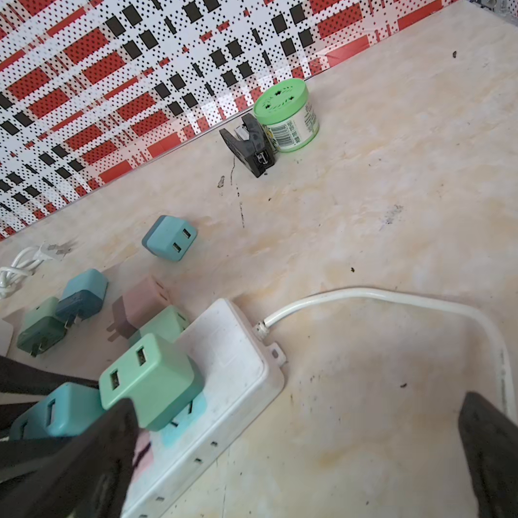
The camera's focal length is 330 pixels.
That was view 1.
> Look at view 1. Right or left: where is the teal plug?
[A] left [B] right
A
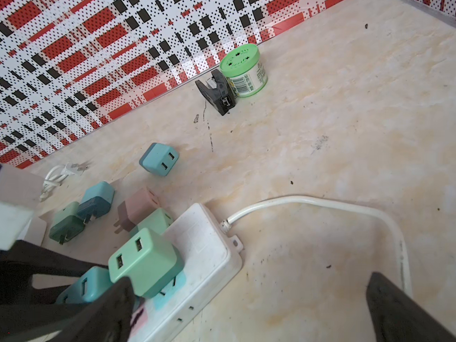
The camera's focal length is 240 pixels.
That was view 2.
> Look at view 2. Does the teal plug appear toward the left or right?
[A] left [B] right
A
